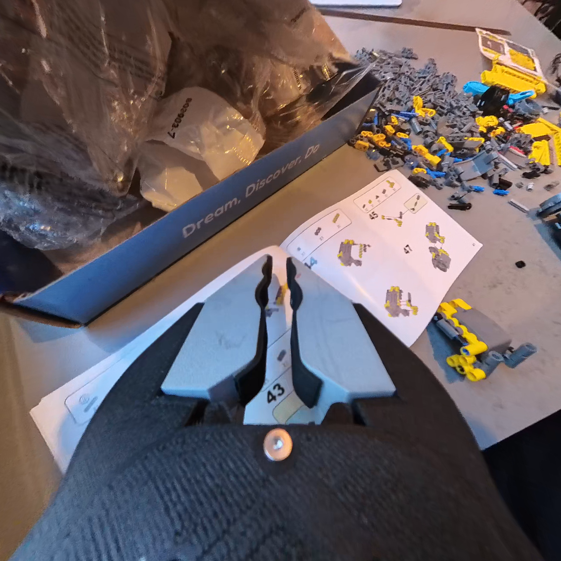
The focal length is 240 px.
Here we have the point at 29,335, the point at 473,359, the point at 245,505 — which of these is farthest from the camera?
the point at 473,359

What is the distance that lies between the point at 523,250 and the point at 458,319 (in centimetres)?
15.2

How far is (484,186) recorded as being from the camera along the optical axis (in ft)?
0.94

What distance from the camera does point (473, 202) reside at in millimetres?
271

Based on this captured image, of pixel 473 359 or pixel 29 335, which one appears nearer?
pixel 29 335

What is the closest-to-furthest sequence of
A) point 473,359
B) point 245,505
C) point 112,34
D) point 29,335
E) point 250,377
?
point 245,505 < point 250,377 < point 112,34 < point 29,335 < point 473,359

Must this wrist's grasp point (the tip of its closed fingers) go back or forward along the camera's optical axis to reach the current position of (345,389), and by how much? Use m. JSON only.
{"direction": "back", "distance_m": 0.088}

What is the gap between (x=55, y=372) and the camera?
0.467 feet

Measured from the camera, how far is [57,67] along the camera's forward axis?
0.296 ft

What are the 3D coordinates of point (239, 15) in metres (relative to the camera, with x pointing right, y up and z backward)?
(-0.032, 0.203, -0.180)

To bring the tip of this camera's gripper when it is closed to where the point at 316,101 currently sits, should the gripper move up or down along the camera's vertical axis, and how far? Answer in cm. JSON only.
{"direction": "up", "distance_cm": 16.0}

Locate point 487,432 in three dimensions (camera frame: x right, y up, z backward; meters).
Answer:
(0.156, -0.114, -0.177)

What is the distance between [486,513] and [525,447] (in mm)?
275

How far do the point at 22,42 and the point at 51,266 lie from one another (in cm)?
12.1

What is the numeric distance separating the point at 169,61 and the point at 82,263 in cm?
15.2

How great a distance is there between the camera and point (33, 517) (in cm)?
11.9

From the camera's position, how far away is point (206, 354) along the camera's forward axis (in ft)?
0.24

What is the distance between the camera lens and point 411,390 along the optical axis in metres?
0.06

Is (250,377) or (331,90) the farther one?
(331,90)

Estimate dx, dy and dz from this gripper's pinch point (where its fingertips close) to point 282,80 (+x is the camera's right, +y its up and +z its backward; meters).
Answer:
(0.003, 0.170, -0.066)

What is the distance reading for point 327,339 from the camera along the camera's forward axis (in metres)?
0.08

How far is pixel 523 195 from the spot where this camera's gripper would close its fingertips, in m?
0.35

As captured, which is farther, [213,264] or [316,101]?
[316,101]

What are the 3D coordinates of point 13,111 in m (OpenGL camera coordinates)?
(-0.099, 0.062, -0.087)

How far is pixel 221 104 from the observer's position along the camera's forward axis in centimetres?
15.1

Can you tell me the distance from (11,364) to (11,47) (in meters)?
0.16
